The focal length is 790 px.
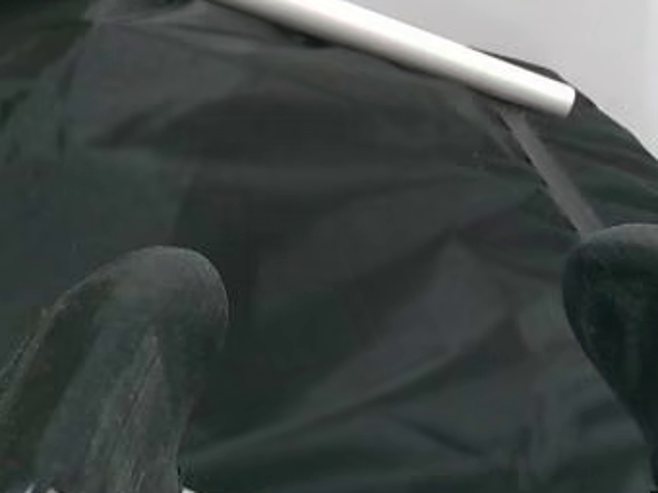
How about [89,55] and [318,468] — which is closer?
[318,468]

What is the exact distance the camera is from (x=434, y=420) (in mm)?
217

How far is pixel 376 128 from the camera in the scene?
0.433 meters

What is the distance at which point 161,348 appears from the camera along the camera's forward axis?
0.079m

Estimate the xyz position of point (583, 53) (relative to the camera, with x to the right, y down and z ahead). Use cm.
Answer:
(25.2, -19.3, 76.3)

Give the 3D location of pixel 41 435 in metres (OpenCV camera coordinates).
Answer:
(-0.022, 0.015, 0.062)

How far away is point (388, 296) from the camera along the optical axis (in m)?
0.269

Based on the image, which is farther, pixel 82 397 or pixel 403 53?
pixel 403 53

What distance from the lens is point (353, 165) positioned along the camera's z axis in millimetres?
372

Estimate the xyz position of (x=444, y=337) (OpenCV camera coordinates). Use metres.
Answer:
(0.037, 0.029, 0.255)

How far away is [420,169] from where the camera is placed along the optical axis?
39.4cm

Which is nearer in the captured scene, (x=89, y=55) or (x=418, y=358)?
(x=418, y=358)

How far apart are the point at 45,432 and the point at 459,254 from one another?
26.4 centimetres

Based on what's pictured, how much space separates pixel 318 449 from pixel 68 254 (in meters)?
0.103

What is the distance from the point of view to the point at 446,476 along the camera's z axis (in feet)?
0.659

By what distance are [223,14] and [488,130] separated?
22.5 centimetres

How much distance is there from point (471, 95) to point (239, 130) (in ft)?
0.809

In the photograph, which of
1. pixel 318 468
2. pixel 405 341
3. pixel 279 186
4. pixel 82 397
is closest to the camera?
pixel 82 397

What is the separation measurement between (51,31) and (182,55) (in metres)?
0.072

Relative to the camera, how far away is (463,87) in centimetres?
58.4

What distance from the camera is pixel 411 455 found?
0.203m

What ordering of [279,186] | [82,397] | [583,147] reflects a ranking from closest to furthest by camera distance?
1. [82,397]
2. [279,186]
3. [583,147]

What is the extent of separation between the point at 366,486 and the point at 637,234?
0.117m
